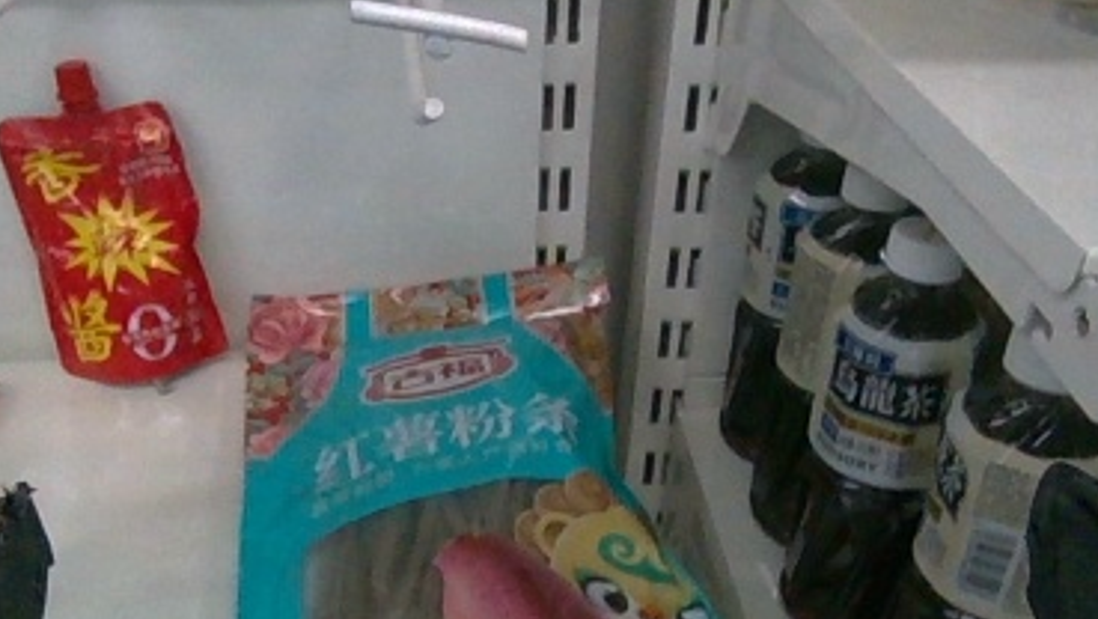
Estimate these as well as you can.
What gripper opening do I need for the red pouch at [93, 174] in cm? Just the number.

8.9

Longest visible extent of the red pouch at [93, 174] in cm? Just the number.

17.7

